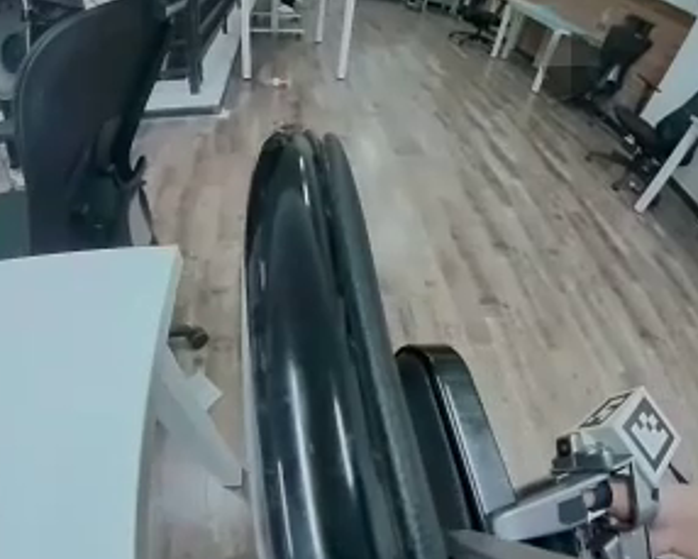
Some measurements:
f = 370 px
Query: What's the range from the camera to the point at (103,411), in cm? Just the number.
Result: 24.5
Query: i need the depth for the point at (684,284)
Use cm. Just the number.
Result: 171.7
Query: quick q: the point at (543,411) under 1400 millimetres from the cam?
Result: yes
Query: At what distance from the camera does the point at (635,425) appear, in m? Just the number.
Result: 0.237
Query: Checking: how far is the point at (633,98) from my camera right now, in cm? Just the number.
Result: 291.5
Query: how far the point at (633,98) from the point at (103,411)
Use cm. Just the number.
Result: 440.0
